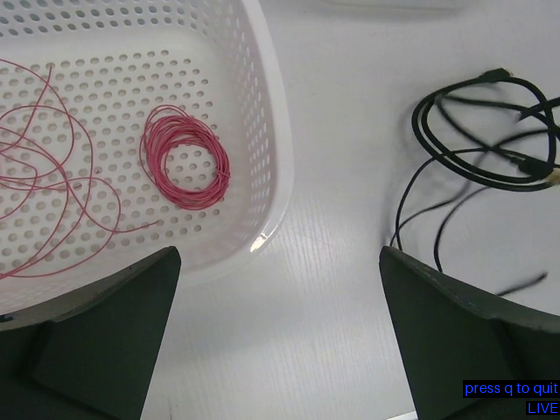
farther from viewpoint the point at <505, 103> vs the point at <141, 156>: The point at <505, 103>.
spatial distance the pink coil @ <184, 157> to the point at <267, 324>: 16.1 centimeters.
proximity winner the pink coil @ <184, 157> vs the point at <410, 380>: The point at <410, 380>.
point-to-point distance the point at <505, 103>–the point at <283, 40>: 23.6 centimeters.
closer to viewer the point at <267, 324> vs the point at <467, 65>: The point at <267, 324>.
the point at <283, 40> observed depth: 32.6 centimeters.
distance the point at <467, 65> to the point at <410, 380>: 34.9 centimeters.
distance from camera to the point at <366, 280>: 31.3 centimeters.
